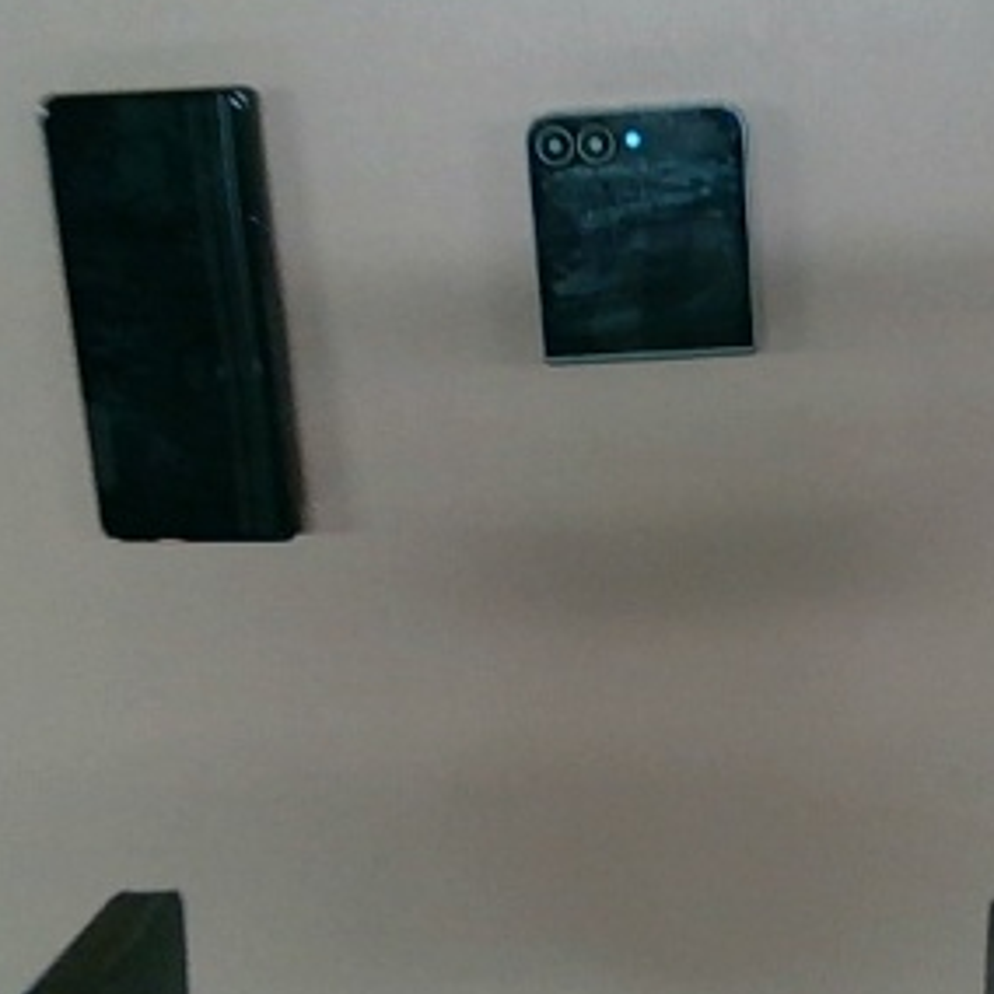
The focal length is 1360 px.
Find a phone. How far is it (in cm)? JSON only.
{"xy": [155, 173], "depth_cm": 44.9}
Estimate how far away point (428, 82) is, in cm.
44.7
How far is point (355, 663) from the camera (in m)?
0.51
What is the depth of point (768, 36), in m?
0.44
